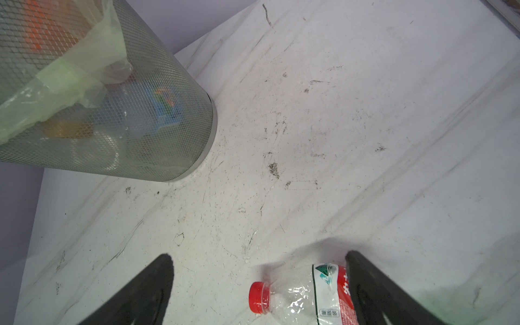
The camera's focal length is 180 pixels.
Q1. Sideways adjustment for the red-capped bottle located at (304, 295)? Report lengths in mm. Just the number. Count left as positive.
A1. -61

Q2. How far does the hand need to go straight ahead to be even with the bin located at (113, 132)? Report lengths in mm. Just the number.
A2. 144

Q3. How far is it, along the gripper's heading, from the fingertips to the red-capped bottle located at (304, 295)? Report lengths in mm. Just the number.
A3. 71

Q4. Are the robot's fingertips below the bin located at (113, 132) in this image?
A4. yes

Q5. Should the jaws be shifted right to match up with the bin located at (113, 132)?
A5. no

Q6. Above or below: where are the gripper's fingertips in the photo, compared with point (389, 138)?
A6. below

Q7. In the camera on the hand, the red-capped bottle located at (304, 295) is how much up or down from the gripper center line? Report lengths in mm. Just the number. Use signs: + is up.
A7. -164

